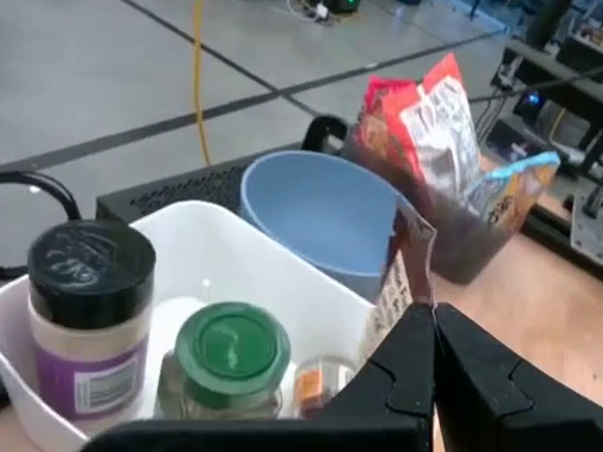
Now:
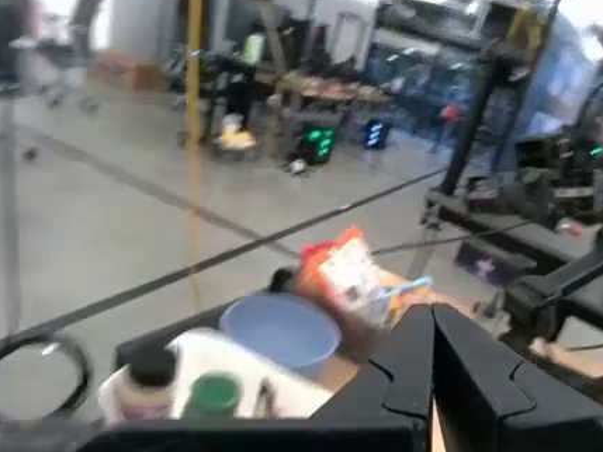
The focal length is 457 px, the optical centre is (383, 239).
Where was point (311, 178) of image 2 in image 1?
[335, 28]
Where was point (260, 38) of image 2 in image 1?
out of view
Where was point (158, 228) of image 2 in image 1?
[160, 63]
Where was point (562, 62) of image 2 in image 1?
out of view
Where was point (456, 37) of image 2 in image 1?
out of view
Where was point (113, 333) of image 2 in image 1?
[105, 180]
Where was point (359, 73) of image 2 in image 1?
out of view
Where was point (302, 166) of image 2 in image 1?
[326, 12]
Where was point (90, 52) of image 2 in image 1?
out of view
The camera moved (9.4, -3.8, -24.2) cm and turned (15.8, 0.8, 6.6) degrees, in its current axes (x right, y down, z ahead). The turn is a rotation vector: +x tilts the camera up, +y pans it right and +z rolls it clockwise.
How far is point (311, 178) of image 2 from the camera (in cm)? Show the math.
Match in image 1: (335, 28)
Lens distortion: small
Corrected for the turn = (335, 28) rotated by (-15.8, -0.8, -6.6) degrees = (317, 173)
Parallax in x = 317 − 311 = 6 px, too small to triangulate
Estimated depth ≈ 466.5 cm
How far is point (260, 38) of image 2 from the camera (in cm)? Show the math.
Match in image 1: out of view, so can't triangulate
Estimated depth ≈ 430.4 cm
